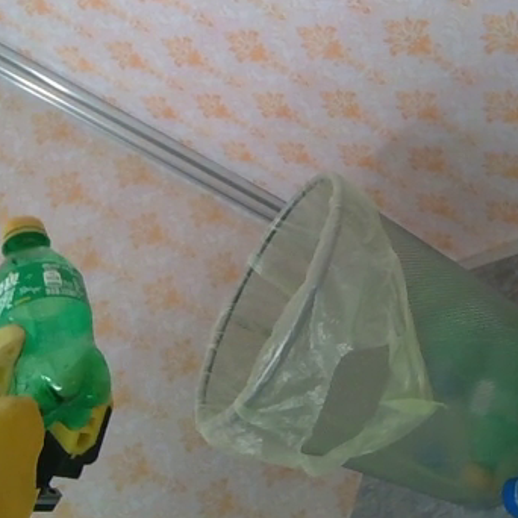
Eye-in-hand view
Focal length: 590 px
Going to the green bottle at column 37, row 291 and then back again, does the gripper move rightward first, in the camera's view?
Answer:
No
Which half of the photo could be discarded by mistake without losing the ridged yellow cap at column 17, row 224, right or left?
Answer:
Right
